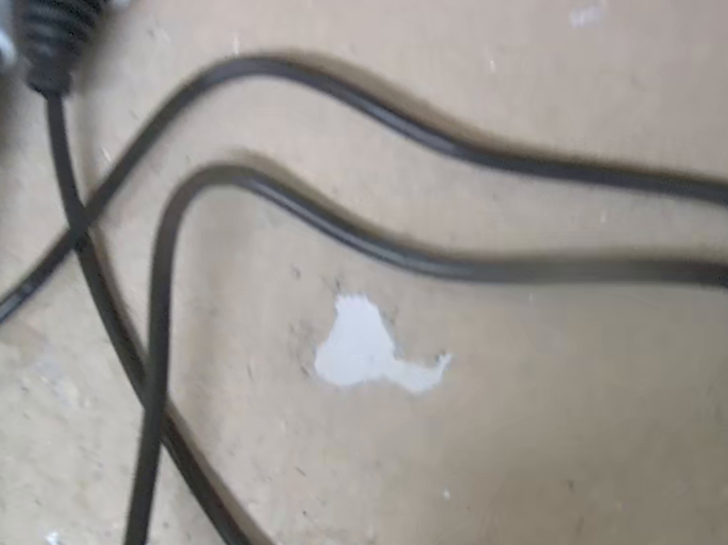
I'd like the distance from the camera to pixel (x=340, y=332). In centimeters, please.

roughly 15.8 cm

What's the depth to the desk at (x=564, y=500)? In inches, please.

roughly 5.6 in

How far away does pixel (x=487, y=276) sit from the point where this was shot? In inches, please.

roughly 6.1 in

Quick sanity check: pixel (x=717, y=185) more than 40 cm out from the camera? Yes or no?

no

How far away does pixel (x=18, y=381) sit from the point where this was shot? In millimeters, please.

roughly 163 mm

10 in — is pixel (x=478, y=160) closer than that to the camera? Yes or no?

yes

